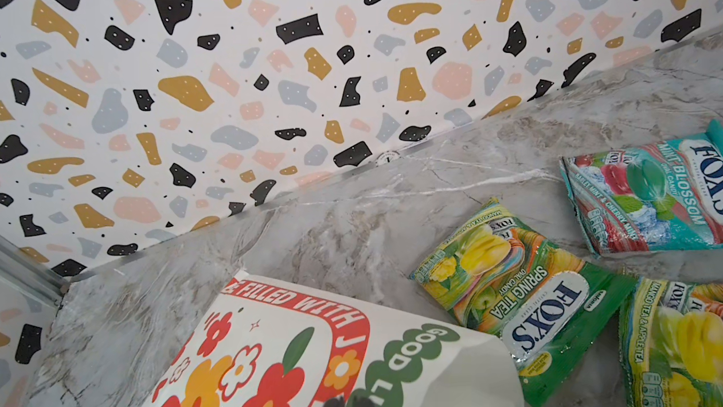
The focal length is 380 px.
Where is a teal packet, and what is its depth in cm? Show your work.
Position in the image: (661, 196)
Opposite edges: (651, 144), (677, 249)
Size in the image = sqrt((677 - 651)^2 + (249 - 144)^2) = 108 px
Real size ≈ 11.0 cm
Distance = focal length * real size / size in the image = 380 * 11.0 / 108 = 38.7 cm
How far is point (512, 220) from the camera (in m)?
0.405
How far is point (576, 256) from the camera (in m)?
0.393
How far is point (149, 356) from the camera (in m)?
0.477
